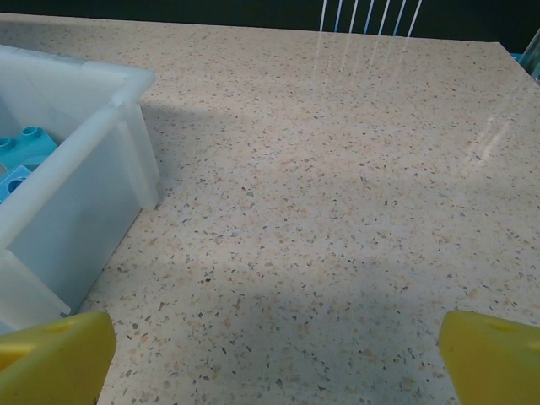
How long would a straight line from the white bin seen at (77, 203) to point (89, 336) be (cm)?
Close to 8.4 cm.

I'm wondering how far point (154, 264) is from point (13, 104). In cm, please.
About 13.8 cm, straight-line.

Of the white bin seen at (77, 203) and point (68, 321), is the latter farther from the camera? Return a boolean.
False

